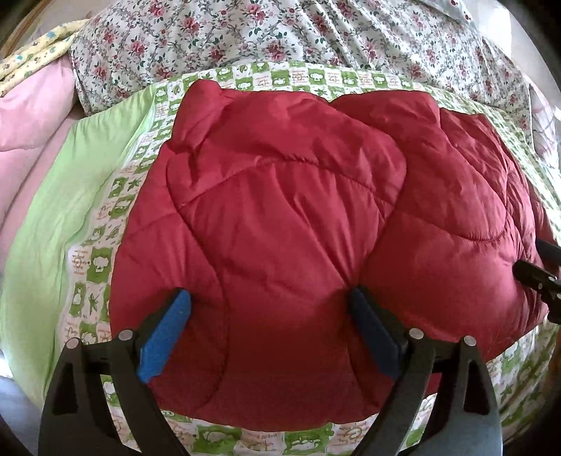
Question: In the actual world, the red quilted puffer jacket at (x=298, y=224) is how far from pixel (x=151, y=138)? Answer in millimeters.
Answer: Around 414 millimeters.

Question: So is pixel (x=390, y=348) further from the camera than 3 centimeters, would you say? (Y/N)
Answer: Y

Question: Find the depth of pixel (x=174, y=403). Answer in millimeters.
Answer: Roughly 76 millimeters from the viewpoint.

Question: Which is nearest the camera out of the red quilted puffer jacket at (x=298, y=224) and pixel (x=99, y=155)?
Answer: That would be the red quilted puffer jacket at (x=298, y=224).

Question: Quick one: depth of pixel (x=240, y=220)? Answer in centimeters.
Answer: Depth: 11.4 centimeters.

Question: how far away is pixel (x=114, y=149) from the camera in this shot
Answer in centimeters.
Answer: Estimated at 37.5 centimeters.

